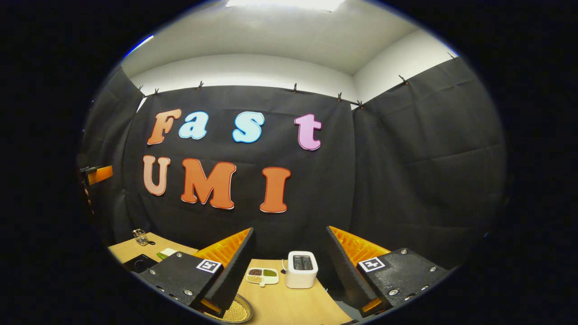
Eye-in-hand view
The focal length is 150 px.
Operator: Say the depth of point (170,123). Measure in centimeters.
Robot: 79.8 cm
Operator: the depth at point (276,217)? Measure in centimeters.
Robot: 82.0 cm
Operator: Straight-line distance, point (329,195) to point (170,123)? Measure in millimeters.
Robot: 1342 mm
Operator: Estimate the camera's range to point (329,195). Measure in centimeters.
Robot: 90.2 cm
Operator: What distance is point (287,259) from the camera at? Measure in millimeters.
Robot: 732 mm
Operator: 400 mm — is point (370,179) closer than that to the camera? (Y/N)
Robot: N
